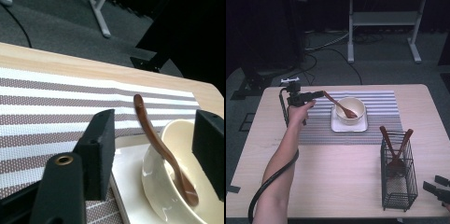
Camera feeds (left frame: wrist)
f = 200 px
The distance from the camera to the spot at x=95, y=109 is 27cm.
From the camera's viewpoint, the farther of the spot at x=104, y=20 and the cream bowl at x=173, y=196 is the spot at x=104, y=20.
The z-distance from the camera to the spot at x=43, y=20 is 147cm.
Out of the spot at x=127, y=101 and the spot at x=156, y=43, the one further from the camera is the spot at x=156, y=43.
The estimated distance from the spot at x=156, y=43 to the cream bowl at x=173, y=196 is 157cm.
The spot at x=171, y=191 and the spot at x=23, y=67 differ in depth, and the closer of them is the spot at x=171, y=191.
